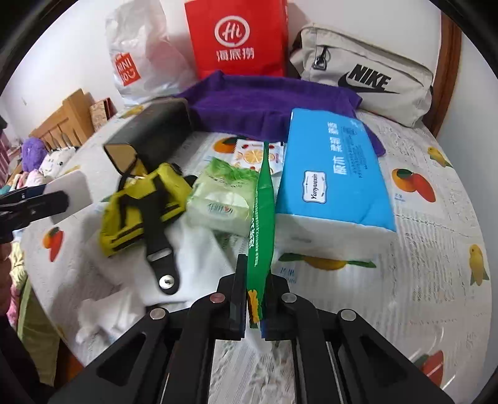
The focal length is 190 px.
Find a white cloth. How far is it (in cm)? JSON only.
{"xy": [199, 267], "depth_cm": 13.4}
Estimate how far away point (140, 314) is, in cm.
11.6
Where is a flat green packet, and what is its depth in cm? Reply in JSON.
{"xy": [261, 218], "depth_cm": 9.5}
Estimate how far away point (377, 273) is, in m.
0.14
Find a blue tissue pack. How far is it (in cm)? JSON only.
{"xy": [333, 174], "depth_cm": 12.7}
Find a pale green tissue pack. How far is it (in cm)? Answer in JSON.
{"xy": [221, 199], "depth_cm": 14.9}
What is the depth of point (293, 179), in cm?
13.0
